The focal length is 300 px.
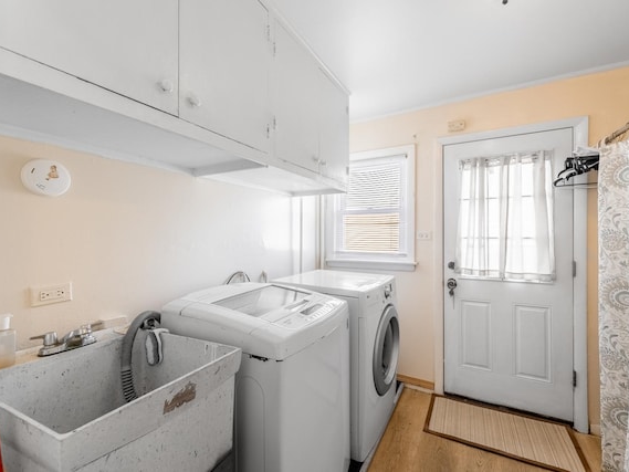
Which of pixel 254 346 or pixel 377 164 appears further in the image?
pixel 377 164

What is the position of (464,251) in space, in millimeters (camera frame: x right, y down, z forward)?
(1223, 126, 2444)

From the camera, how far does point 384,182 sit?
2822mm

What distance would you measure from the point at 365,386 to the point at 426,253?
1327 mm

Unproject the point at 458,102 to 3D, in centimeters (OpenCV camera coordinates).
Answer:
(118, -110, 246)

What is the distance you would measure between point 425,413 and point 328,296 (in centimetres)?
142

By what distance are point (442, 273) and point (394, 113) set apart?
1.48 metres

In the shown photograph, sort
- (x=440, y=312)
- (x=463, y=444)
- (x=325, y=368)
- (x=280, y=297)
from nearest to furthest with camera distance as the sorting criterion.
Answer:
(x=325, y=368) < (x=280, y=297) < (x=463, y=444) < (x=440, y=312)

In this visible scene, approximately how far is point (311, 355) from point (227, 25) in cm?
135

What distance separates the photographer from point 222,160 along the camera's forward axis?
1.46 meters

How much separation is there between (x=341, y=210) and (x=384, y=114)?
0.98 m

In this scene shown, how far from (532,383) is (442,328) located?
2.25ft

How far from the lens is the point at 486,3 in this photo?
143cm

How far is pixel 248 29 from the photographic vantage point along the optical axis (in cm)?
128

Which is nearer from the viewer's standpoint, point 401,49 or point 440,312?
point 401,49

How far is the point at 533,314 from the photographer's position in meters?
2.23

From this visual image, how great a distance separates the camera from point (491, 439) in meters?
1.96

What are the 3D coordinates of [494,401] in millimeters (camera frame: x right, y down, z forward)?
(1401, 1291, 2337)

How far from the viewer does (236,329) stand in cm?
112

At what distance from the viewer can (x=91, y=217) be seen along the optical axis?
1232 mm

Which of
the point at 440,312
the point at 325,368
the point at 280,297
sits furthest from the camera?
the point at 440,312

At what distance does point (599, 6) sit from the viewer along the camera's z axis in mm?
1453
